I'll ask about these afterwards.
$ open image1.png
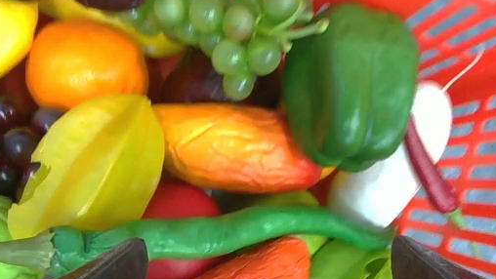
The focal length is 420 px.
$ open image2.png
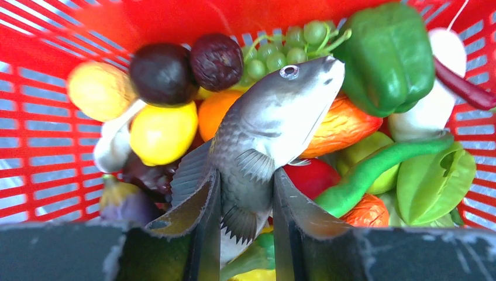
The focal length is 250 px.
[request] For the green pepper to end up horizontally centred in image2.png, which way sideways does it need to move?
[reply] left
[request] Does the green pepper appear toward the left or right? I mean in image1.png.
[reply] right
